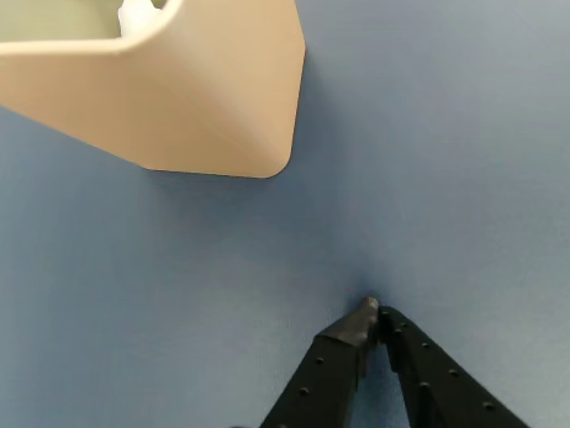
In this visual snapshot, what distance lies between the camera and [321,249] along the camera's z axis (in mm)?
158

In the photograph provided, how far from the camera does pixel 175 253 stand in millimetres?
177

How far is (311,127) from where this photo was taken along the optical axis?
172mm

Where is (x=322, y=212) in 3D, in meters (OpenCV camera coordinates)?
(0.020, -0.001, 0.161)

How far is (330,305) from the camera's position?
151 millimetres

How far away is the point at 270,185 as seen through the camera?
0.171 meters

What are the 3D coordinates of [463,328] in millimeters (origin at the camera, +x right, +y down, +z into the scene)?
(81, 52, 135)

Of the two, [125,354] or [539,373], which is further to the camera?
[125,354]

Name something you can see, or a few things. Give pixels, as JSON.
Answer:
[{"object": "box", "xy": [212, 79]}]

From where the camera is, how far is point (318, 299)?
15.3cm

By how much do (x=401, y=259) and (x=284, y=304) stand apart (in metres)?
0.062

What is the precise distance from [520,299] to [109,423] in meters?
0.207

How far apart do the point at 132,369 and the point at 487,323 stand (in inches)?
6.89

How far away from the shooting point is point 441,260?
0.142 meters

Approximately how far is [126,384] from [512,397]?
0.182 m

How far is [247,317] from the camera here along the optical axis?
0.161 m
